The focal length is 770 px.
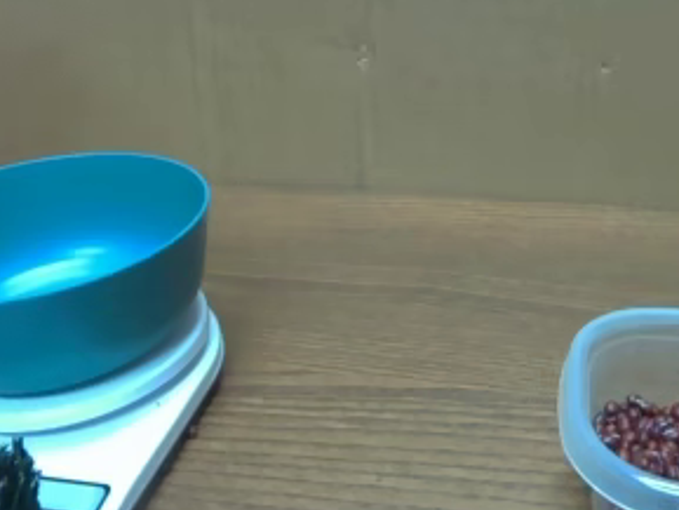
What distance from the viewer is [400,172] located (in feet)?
2.112

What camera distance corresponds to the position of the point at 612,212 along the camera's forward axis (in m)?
0.592

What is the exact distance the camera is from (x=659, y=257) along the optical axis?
52.1 cm

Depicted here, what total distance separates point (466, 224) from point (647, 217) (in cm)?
14.3

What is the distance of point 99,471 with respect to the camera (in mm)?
348

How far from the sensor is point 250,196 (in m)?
0.665

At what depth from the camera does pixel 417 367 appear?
1.416 ft

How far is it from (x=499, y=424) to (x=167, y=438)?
6.32 inches

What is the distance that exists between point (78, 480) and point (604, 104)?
1.448ft

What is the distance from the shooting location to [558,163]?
1.963 ft

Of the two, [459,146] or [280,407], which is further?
[459,146]

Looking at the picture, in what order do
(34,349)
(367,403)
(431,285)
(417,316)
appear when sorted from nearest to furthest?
(34,349) < (367,403) < (417,316) < (431,285)

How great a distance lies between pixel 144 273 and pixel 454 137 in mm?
337

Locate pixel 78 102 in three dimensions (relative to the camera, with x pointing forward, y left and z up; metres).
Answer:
(0.706, 0.234, 0.139)

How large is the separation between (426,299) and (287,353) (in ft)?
0.328

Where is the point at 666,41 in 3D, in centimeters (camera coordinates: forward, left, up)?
(53.3, -24.1, 15.7)

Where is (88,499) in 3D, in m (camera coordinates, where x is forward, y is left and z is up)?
(0.334, 0.103, -0.101)

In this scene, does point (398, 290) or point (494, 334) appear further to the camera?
point (398, 290)

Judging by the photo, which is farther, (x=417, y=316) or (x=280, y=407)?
(x=417, y=316)

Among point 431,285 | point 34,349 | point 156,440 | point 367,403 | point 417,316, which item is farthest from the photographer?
point 431,285

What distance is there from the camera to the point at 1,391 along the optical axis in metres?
0.356

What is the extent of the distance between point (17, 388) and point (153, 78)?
1.256 feet

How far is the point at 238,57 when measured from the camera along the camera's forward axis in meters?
0.640
